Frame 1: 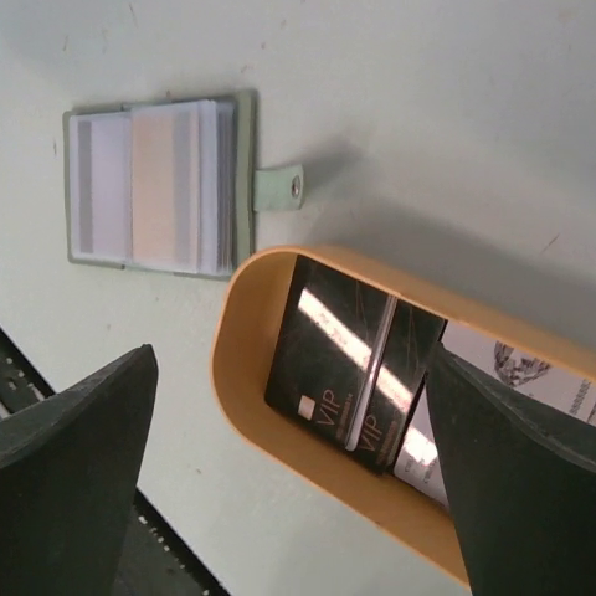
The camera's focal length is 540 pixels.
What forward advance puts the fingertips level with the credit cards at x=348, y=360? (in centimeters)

5.8

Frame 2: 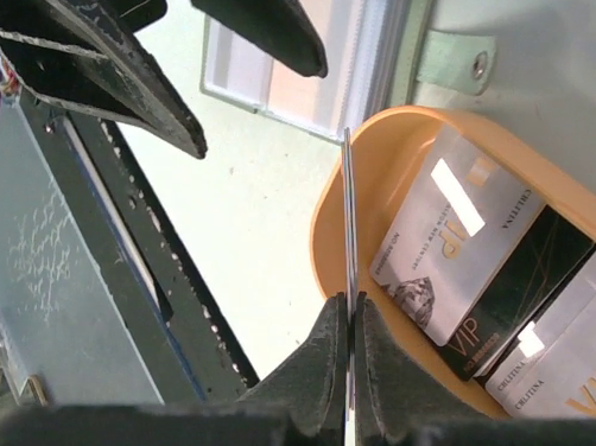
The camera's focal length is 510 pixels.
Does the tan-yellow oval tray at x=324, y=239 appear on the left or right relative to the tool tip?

left

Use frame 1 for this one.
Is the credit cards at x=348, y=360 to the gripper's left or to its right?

right

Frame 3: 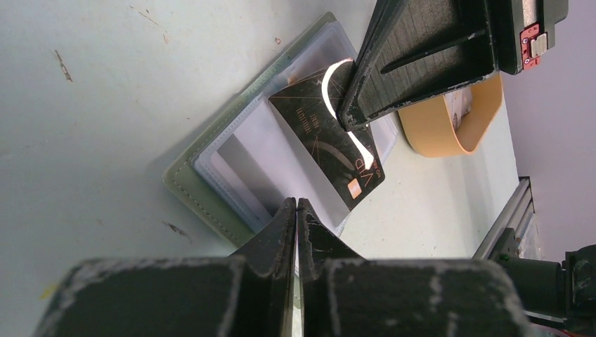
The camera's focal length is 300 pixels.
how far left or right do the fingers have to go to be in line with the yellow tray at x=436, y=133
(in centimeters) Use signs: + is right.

11.0

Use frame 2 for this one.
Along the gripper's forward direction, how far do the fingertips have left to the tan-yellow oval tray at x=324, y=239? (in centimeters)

7.0

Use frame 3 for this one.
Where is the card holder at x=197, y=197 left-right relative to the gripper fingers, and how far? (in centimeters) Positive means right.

-4.3

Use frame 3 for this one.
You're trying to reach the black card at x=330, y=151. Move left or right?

right

